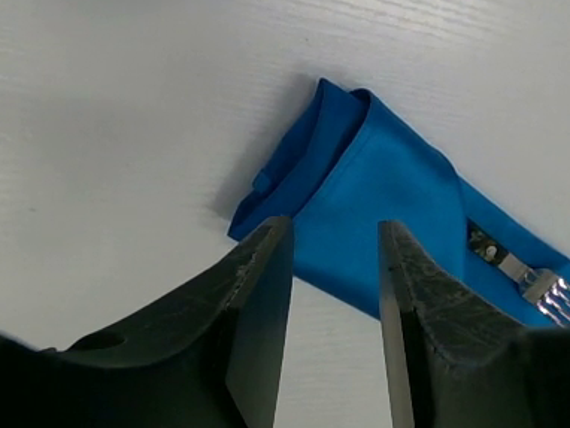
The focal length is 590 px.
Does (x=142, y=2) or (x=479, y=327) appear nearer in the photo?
(x=479, y=327)

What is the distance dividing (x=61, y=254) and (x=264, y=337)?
6.81 inches

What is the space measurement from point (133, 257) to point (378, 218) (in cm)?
11.0

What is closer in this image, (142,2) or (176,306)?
(176,306)

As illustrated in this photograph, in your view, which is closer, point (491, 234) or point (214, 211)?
point (214, 211)

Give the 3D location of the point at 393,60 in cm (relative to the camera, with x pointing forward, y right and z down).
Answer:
(26.5, 5.1, -7.2)

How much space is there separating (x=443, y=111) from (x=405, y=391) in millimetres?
232

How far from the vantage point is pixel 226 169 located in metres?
0.263

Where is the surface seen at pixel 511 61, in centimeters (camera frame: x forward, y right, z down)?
(28.5, 11.6, -7.8)

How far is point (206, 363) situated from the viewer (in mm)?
70

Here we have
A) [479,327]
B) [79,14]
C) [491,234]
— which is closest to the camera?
[479,327]

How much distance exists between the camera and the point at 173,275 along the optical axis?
275 millimetres

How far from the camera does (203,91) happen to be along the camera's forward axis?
9.71 inches

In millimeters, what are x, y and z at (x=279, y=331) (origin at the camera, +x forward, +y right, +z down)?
(126, -1, 25)

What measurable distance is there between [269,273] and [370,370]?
9.58 inches

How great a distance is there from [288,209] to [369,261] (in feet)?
0.173

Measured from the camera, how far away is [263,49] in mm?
246

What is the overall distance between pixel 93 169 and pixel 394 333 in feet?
0.614

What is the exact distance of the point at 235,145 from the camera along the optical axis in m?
0.260

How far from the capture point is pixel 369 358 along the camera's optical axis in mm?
332

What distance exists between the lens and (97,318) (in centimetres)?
27.3

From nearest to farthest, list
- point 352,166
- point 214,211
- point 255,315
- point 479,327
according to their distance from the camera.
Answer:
point 479,327, point 255,315, point 352,166, point 214,211

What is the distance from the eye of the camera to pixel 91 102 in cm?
23.6
